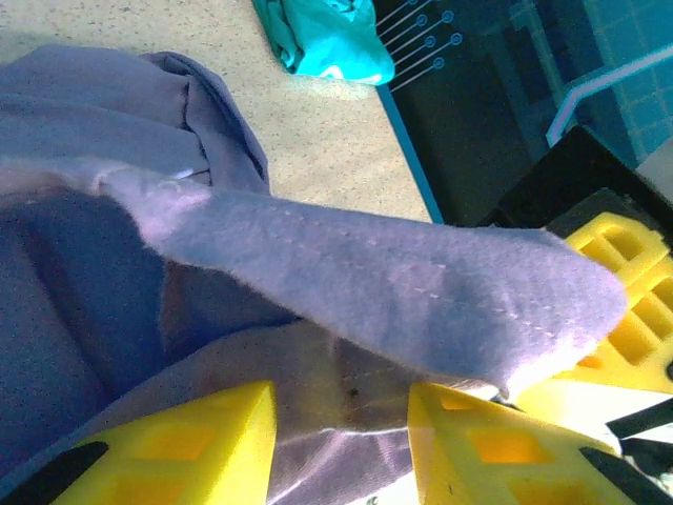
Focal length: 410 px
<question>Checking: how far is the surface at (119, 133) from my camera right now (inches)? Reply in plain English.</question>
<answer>Seen from the camera, the surface at (119, 133) lies at a depth of 10.7 in.</answer>
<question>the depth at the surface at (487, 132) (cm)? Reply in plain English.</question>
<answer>The surface at (487, 132) lies at roughly 66.4 cm from the camera.</answer>
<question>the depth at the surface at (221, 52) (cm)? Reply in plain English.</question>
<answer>Looking through the camera, the surface at (221, 52) is about 43.5 cm away.</answer>
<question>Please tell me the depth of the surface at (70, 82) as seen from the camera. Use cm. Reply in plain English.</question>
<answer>Relative to the camera, the surface at (70, 82) sits at a depth of 26.2 cm.</answer>
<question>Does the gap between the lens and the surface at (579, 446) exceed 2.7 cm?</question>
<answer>yes</answer>
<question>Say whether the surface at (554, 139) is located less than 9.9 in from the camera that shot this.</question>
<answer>no</answer>
